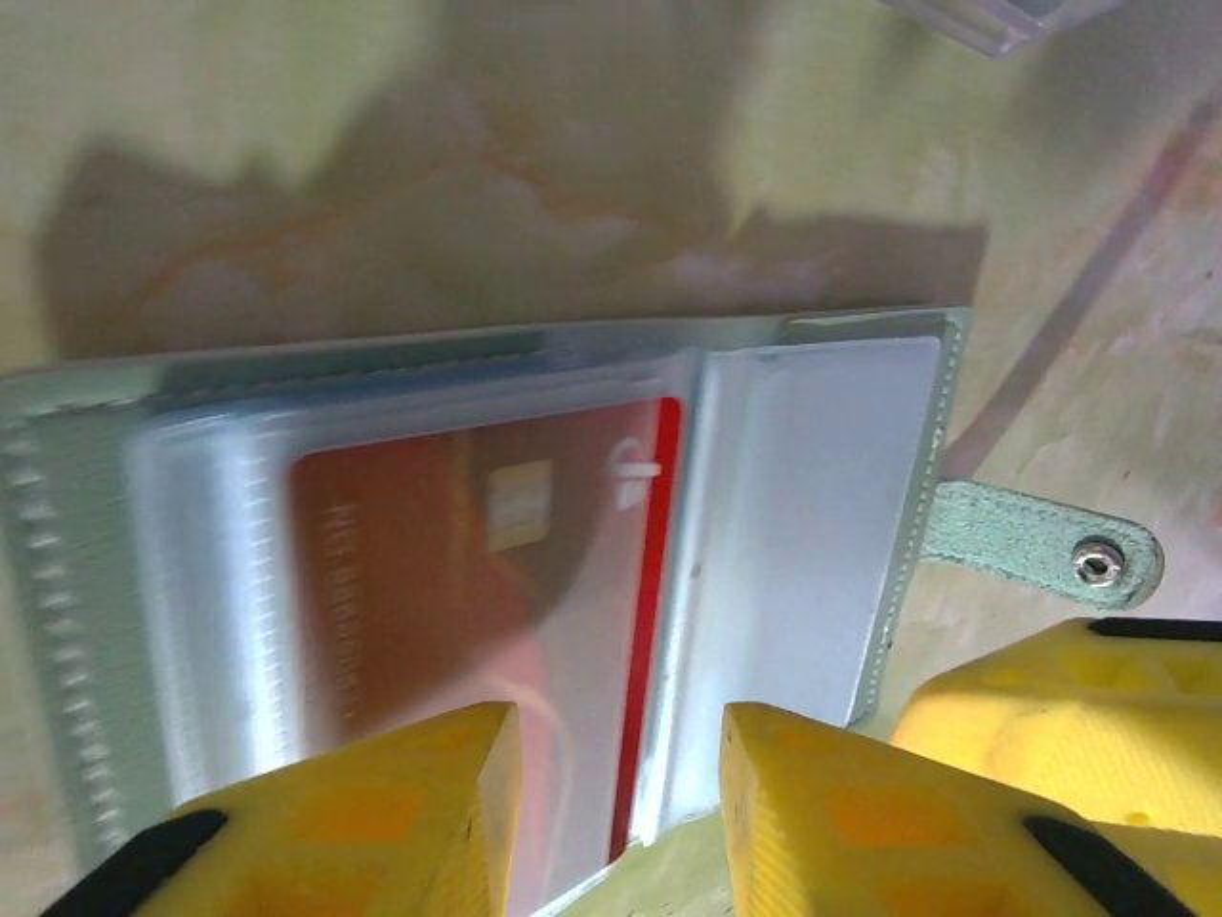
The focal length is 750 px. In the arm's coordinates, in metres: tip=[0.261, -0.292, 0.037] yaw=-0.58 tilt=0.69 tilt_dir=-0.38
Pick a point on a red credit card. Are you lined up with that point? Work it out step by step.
Red credit card: at (478, 554)
Spot straight below the gripper: (565, 646)
Gap right in the image ≈ -0.013 m
Gap up in the image ≈ 0.019 m
Image right, in the arm's axes = (cos(yaw), sin(yaw)) = (cos(-0.58), sin(-0.58)) = (0.836, -0.548)
Image up, in the arm's axes = (-sin(yaw), cos(yaw)) = (0.548, 0.836)
Move = gap right × image right + gap up × image up = -0.013 × (0.836, -0.548) + 0.019 × (0.548, 0.836) = (0.000, 0.023) m
Goal = tip + move = (0.261, -0.292) + (0.000, 0.023) = (0.261, -0.269) m
Distance to move = √(0.000² + 0.023²) = 0.023 m
Lined up (within 0.02 m)? 0.023 ≥ 0.02, so no
